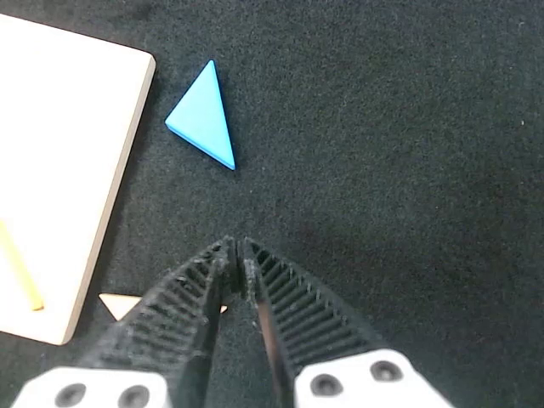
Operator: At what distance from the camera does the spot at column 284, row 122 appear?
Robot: 6.7 in
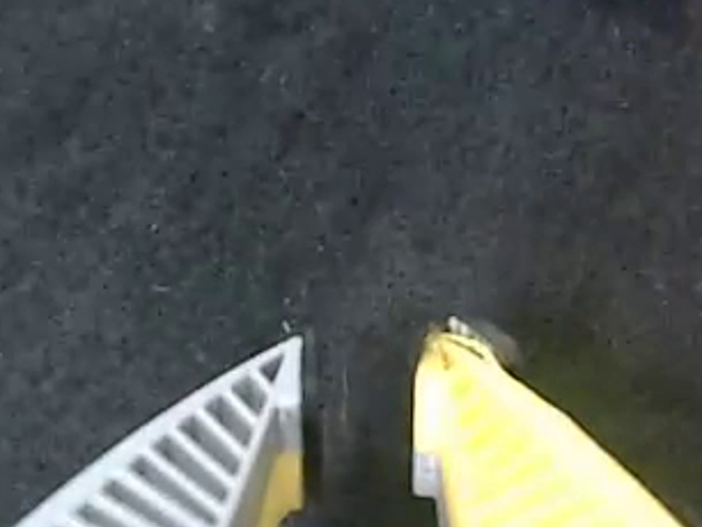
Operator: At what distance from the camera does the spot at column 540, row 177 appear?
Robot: 5.5 in
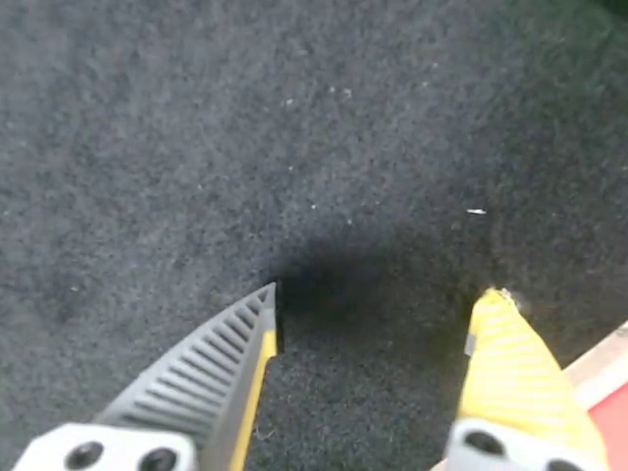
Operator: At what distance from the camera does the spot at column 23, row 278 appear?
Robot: 4.6 in
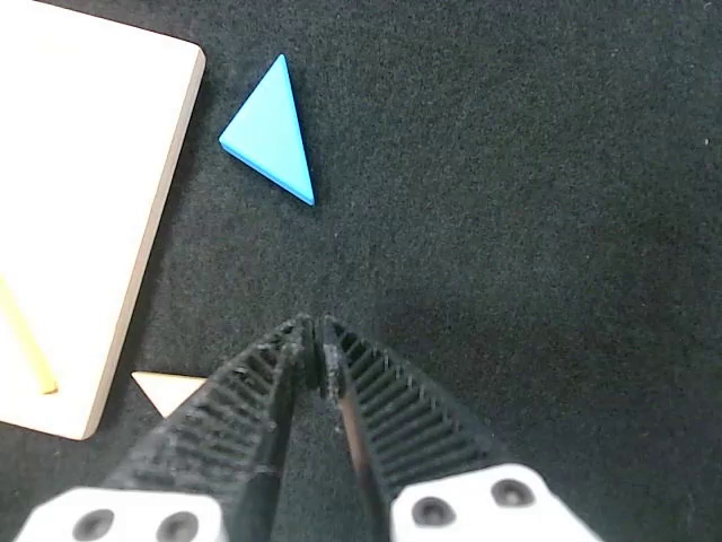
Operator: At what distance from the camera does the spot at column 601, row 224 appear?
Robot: 6.5 in
